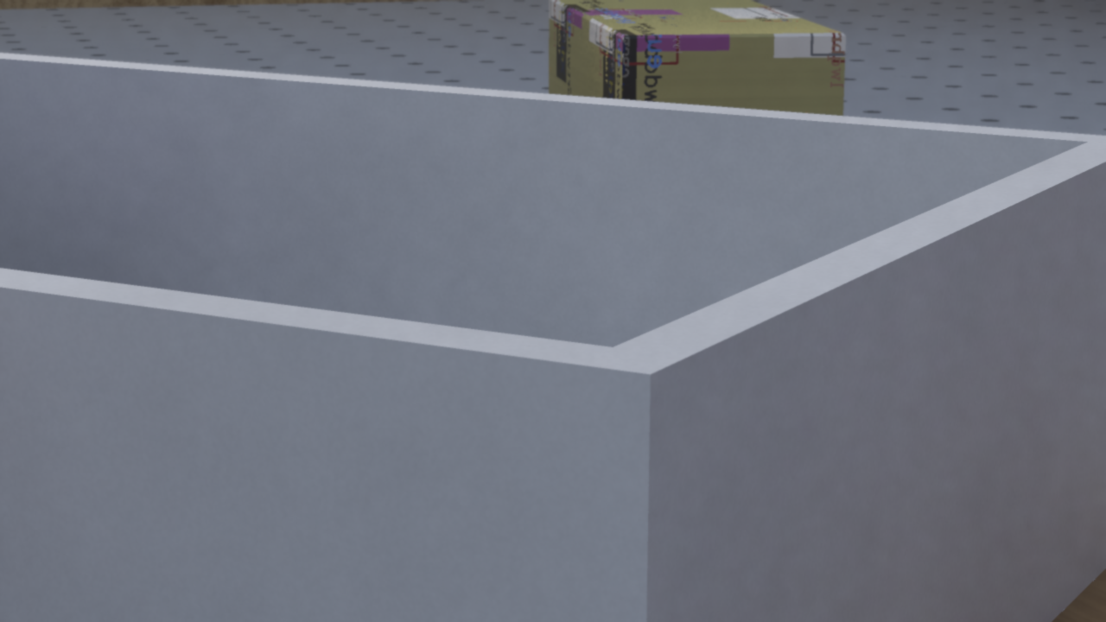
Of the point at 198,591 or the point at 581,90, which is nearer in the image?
the point at 198,591

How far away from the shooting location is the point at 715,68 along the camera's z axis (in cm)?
66.1

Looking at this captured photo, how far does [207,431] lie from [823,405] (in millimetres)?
76

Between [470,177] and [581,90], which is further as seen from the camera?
[581,90]

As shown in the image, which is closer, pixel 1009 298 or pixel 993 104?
pixel 1009 298

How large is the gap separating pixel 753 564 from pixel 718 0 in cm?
50.0

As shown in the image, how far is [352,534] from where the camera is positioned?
274 millimetres

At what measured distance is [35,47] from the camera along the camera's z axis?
1259 millimetres

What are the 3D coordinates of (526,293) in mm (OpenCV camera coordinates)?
(-5, -4, 480)

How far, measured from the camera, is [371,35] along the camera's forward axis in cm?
132.6

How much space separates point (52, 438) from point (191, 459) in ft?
0.07

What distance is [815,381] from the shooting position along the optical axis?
0.29 meters

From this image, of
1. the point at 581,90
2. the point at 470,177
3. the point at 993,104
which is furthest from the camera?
the point at 993,104

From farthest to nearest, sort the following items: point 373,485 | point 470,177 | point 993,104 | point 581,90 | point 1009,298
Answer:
point 993,104 > point 581,90 > point 470,177 > point 1009,298 > point 373,485

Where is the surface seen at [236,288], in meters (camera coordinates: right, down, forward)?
(-0.068, -0.005, 0.515)

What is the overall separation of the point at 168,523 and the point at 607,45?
0.41 meters

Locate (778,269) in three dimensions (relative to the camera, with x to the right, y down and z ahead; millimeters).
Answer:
(43, -8, 453)

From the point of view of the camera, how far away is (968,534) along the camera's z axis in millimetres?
353

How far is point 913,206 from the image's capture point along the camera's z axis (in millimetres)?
437

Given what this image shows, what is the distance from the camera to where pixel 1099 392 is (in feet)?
1.34

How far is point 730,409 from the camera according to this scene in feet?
0.89

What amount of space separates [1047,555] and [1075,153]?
0.07 meters

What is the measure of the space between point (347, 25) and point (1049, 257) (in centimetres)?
103.9
